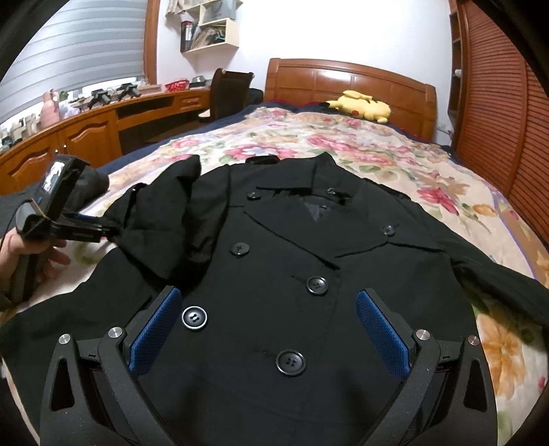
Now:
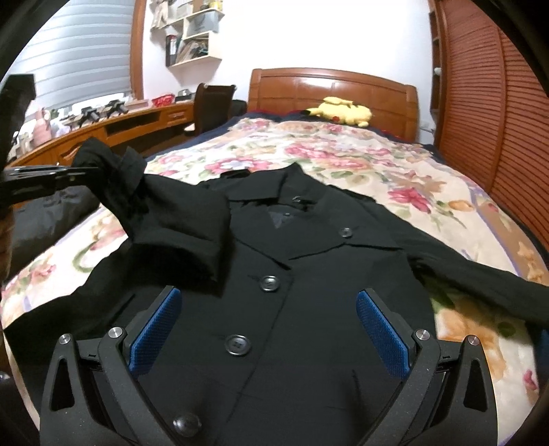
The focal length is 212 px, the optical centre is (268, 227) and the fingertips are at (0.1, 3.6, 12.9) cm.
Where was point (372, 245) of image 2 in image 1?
[415, 245]
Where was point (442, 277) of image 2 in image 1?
[482, 282]
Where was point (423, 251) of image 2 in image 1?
[463, 254]
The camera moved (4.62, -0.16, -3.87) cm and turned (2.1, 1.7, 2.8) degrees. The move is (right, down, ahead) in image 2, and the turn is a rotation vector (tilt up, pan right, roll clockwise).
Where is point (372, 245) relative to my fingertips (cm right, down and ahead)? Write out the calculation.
In image 1: (415, 245)
Lens distortion: too large to triangulate
Depth by eye ~ 29.5 cm
Right of the camera ~ 15.8 cm
Down from the camera ~ 2.7 cm
Offset = (right, down, depth) - fingertips = (15.8, 2.7, 29.5) - (0.1, 3.6, 12.9) = (15.7, -0.9, 16.6) cm
Between the fingers? no
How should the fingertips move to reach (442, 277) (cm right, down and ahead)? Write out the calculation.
In image 1: (482, 282)
Lens distortion: too large to triangulate
Depth by eye ~ 20.1 cm
Right of the camera ~ 22.7 cm
Down from the camera ~ 6.5 cm
Offset = (right, down, depth) - fingertips = (22.7, 6.5, 20.1) - (0.1, 3.6, 12.9) = (22.6, 2.9, 7.2) cm
Between the fingers? no
